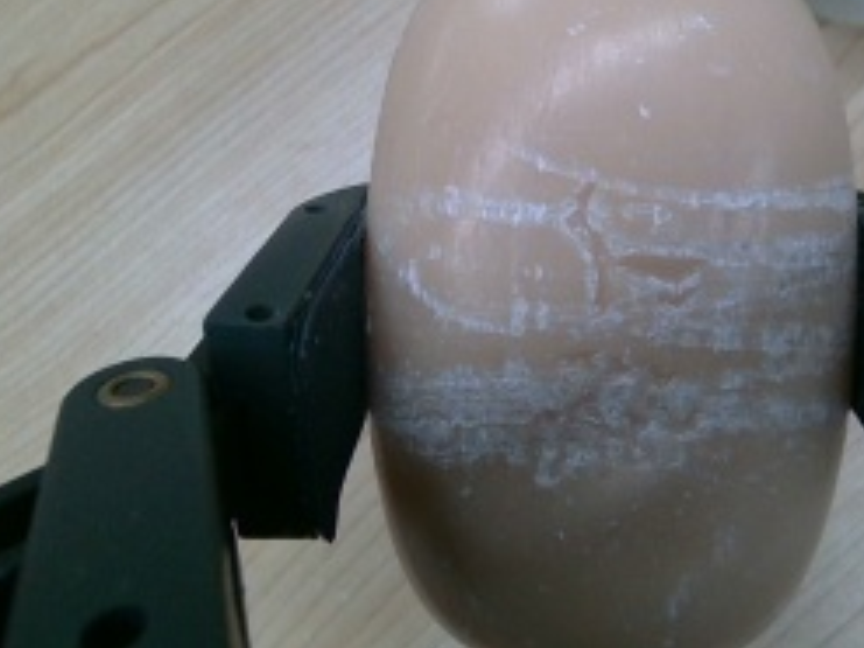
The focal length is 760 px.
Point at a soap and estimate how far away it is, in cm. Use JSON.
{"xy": [610, 222], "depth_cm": 7.3}
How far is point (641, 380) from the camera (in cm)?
7.5
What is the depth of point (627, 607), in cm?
8.1
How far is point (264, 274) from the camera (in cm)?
7.7
